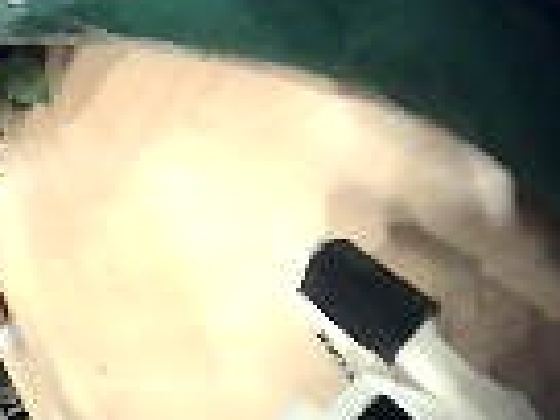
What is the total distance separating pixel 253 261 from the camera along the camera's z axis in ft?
0.390

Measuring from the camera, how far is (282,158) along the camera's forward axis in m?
0.107

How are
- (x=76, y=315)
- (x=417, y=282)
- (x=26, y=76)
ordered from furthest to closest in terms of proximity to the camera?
(x=76, y=315) > (x=26, y=76) > (x=417, y=282)

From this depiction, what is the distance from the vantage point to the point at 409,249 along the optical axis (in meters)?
0.095

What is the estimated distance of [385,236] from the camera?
9.7 centimetres

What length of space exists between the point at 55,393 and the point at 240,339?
35.5 centimetres

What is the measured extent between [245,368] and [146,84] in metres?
0.132

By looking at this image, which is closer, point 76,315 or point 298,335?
point 298,335

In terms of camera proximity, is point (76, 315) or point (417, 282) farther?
point (76, 315)

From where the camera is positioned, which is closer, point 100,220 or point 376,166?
point 376,166

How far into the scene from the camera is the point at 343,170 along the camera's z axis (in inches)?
3.92

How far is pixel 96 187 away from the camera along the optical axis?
15.4 cm

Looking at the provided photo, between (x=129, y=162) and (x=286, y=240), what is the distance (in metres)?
0.084

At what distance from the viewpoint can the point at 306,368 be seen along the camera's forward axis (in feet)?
0.377

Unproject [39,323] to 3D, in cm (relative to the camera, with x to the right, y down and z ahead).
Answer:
(-25.4, 11.9, 25.2)

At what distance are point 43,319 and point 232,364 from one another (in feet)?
0.809

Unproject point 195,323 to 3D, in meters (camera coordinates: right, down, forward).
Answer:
(-0.037, 0.053, 0.138)

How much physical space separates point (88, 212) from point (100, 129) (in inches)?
2.06

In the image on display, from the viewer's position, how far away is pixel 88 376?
21.6cm

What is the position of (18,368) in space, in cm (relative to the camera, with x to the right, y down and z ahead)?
(-45.1, 28.1, 37.3)

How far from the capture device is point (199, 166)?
12.2 centimetres

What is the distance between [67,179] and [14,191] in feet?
0.364

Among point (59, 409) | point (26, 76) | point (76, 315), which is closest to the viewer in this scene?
point (26, 76)
